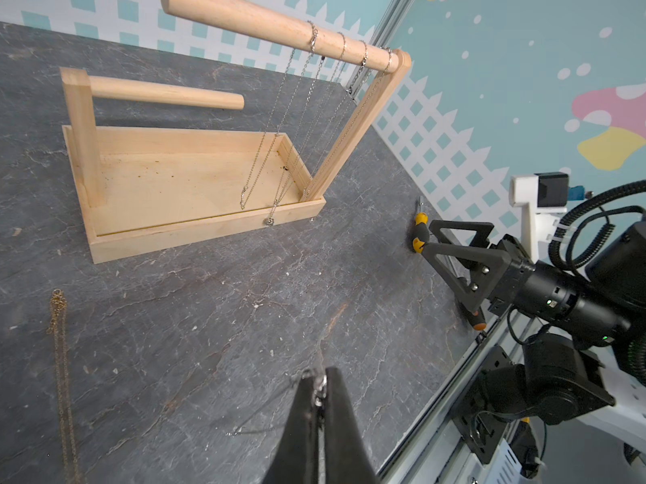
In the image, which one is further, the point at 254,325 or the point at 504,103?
the point at 504,103

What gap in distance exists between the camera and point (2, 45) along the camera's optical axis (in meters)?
0.341

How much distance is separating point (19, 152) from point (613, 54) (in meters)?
0.895

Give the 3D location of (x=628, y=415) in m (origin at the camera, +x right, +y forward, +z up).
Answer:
(0.345, 0.320, -0.184)

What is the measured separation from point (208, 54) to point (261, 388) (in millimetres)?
623

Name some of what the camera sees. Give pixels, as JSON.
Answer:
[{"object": "gold chain", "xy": [60, 356]}, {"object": "silver necklace", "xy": [318, 384]}]

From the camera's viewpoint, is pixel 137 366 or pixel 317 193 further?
pixel 317 193

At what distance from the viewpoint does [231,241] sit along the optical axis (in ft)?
1.191

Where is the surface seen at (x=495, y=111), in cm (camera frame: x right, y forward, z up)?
(39.4, 62.2, 28.0)

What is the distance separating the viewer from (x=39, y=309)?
0.235 meters

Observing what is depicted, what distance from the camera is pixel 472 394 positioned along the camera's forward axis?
1.375 feet

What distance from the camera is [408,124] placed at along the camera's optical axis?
779 millimetres

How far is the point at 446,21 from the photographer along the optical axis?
0.654 metres

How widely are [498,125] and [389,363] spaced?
0.565m

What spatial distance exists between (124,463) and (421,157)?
80.8 cm

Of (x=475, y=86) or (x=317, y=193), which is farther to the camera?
(x=475, y=86)

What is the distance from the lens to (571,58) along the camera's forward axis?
51.7cm

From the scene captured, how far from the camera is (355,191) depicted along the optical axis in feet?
1.843
